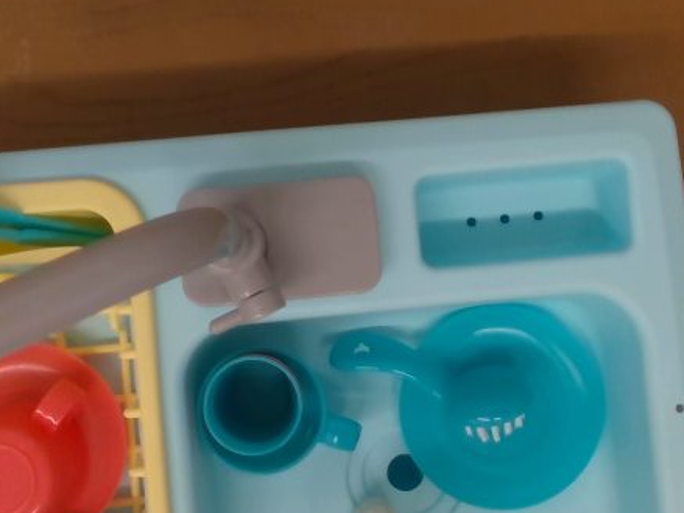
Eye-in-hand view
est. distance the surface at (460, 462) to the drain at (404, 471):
3.0 cm
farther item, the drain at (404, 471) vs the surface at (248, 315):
the drain at (404, 471)
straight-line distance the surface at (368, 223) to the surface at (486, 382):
10.7 cm
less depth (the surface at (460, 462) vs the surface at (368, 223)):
the surface at (368, 223)
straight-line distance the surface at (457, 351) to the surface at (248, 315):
14.2 cm
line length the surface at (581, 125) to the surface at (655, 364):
10.8 cm
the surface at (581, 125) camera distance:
41.9 cm
